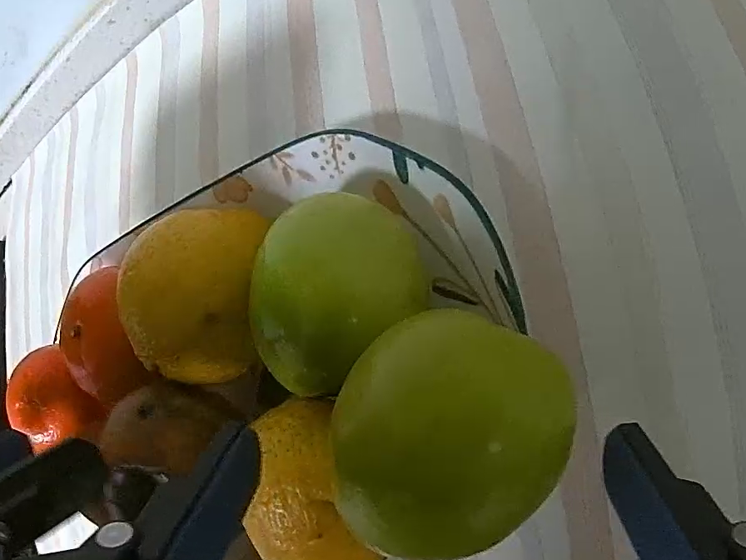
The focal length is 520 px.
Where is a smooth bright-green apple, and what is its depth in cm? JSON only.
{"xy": [454, 422], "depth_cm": 9.3}
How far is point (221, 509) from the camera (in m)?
0.086
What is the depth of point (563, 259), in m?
0.163
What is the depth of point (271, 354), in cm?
14.2
